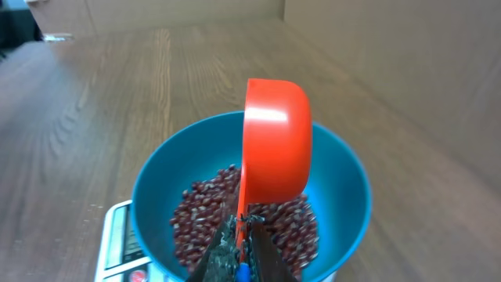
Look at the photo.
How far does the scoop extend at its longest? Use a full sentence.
At its longest, the scoop measures roughly 55 millimetres.

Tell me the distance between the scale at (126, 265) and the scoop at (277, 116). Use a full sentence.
distance from the scale at (126, 265) to the scoop at (277, 116) is roughly 208 millimetres

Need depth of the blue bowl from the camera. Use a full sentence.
The blue bowl appears at a camera distance of 248 millimetres.

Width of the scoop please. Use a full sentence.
The estimated width of the scoop is 29 millimetres.

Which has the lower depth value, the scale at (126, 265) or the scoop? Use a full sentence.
The scale at (126, 265) and the scoop differ in depth, and the closer of them is the scoop.

